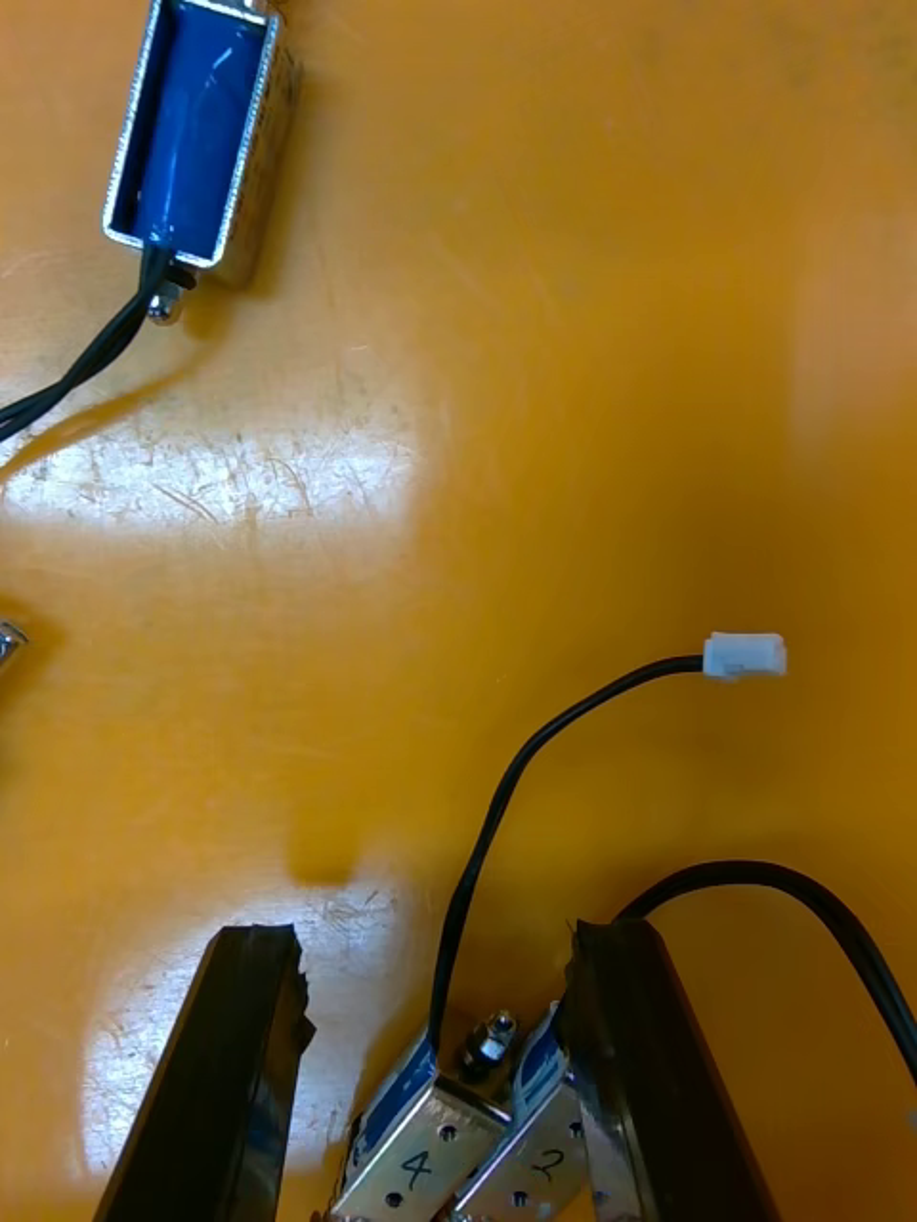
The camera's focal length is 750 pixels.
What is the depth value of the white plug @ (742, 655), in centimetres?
11.0 cm
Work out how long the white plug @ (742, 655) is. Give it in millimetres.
12 mm
